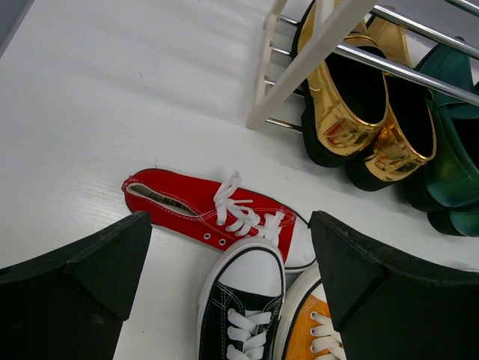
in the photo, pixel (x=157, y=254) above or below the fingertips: Below
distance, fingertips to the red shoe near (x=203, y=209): 180 millimeters
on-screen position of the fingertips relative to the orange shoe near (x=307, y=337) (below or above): Above
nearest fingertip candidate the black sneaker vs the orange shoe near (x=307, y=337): The black sneaker
